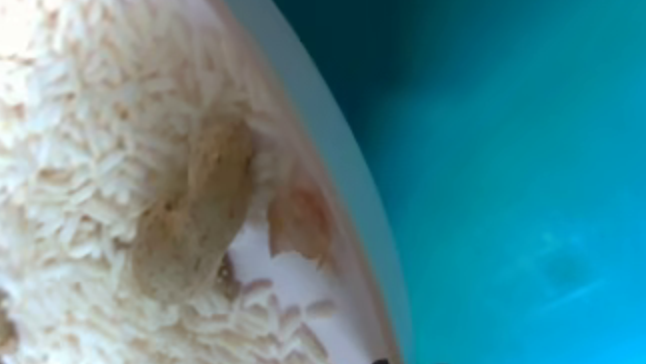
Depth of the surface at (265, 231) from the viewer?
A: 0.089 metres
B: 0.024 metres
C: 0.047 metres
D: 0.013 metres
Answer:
A
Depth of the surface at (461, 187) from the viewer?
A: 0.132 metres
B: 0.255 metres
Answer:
A
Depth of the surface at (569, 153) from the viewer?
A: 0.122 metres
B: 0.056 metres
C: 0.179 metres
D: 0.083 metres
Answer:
A
